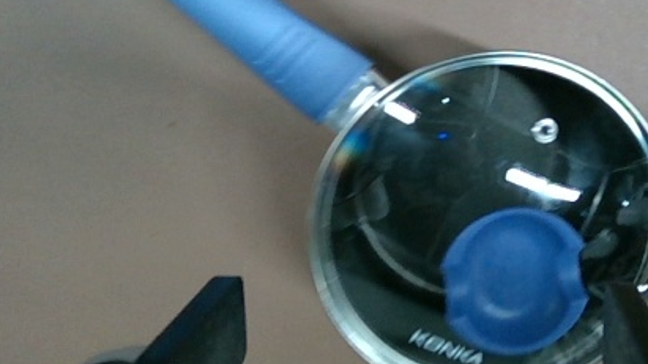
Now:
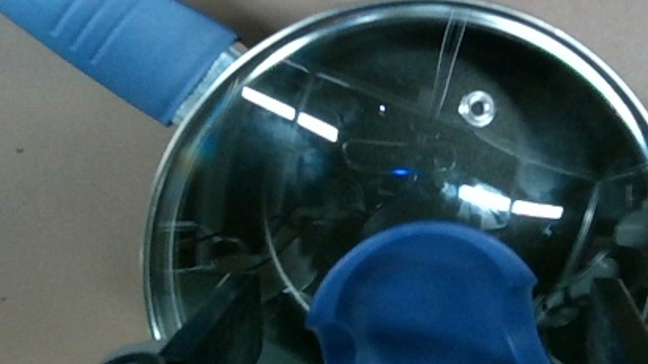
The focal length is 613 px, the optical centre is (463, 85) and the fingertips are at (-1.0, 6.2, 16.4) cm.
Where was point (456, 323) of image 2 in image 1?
[531, 270]
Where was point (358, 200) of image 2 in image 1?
[457, 186]
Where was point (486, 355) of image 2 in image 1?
[548, 291]
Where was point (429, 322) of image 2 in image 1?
[514, 269]
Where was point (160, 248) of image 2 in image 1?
[325, 211]
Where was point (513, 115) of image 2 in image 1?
[564, 133]
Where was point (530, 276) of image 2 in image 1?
[580, 242]
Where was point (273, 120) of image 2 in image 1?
[405, 130]
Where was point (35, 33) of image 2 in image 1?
[245, 61]
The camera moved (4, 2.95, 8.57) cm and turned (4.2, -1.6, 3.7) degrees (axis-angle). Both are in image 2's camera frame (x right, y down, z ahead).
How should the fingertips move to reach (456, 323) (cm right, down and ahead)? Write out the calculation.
Same point in image 1: (531, 270)
Lens distortion: small
Corrected for the turn = (531, 270) rotated by (-4.2, 1.6, -3.7) degrees = (564, 315)
Parallax in x = 564 - 456 = 108 px
Pixels from centre = 564 - 463 = 101 px
Depth = (focal length × move right - pixels from centre × move ahead) / parallax = (613 × 4 - 101 × 8.57) / 108 = (2452 - 865.57) / 108 = 1586.43 / 108 = 14.7 cm
Right of the camera = (x - centre x) × depth / focal length = (456 - 463) × 14.7 / 613 = -0.2 cm
Down from the camera = (y - centre y) × depth / focal length = (323 - 85) × 14.7 / 613 = 5.7 cm
Offset = (right, down, depth) - fingertips = (-0.2, 5.7, 14.7) - (-1.0, 6.2, 16.4) = (0.8, -0.5, -1.7) cm
Is that point where the fingertips would close? yes
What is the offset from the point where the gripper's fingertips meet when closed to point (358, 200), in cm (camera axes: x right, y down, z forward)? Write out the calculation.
Same point in image 1: (457, 186)
Lens distortion: small
Corrected for the turn = (457, 186) rotated by (-4.2, 1.6, -3.7) degrees = (482, 232)
Parallax in x = 482 - 358 = 124 px
Pixels from centre = 482 - 463 = 19 px
Depth = (focal length × move right - pixels from centre × move ahead) / parallax = (613 × 4 - 19 × 8.57) / 124 = (2452 - 162.83) / 124 = 2289.17 / 124 = 18.5 cm
Right of the camera = (x - centre x) × depth / focal length = (358 - 463) × 18.5 / 613 = -3.2 cm
Down from the camera = (y - centre y) × depth / focal length = (200 - 85) × 18.5 / 613 = 3.5 cm
Offset = (right, down, depth) - fingertips = (-3.2, 3.5, 18.5) - (-1.0, 6.2, 16.4) = (-2.2, -2.7, 2.1) cm
Is that point where the fingertips would close? no
